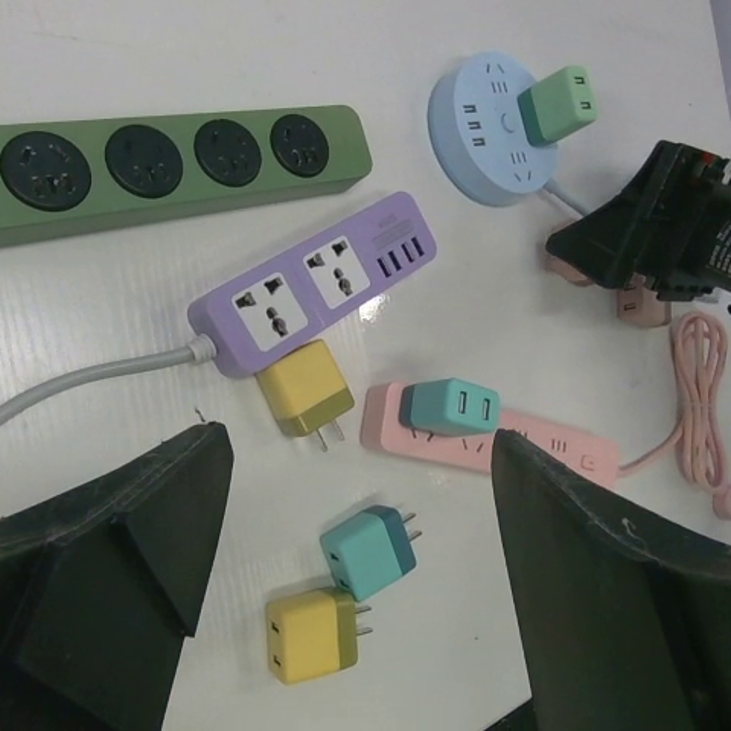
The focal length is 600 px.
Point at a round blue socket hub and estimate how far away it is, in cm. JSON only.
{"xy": [488, 159], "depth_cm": 42.4}
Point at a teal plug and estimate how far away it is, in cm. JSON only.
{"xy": [451, 407], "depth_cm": 32.8}
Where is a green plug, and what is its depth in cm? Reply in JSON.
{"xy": [559, 107], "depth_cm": 42.3}
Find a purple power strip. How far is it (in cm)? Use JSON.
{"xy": [265, 312], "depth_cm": 32.4}
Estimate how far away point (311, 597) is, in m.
0.33
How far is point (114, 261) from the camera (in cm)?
30.8
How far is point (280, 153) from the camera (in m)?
0.33
